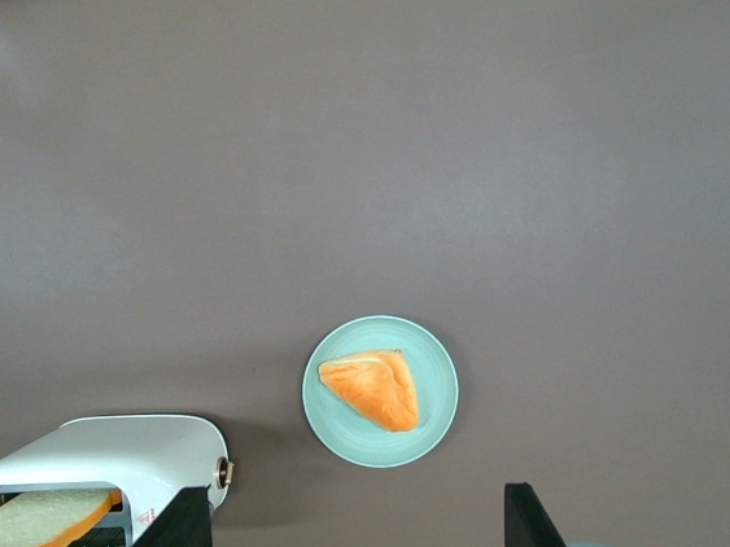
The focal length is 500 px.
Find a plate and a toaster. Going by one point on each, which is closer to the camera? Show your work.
Plate: at (429, 418), depth: about 65.9 cm
Toaster: at (103, 450), depth: about 54.2 cm
Depths: 54.2 < 65.9
Closer to the camera: toaster
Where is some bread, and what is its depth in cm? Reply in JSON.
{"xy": [38, 529], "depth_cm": 46.7}
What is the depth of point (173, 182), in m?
0.640
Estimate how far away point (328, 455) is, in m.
0.671
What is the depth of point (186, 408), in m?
0.663
